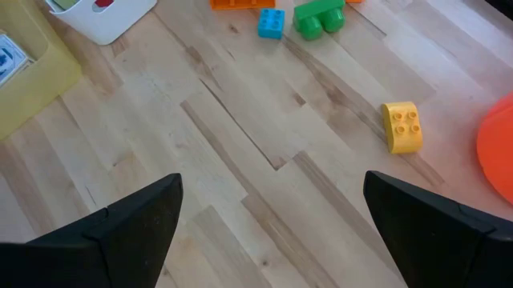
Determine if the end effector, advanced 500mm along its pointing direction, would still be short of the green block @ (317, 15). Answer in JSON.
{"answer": false}
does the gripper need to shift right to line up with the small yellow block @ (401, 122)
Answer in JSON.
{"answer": true}
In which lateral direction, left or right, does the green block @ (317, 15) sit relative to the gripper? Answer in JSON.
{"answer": "right"}
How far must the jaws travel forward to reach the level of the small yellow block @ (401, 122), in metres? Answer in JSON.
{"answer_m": 0.193}
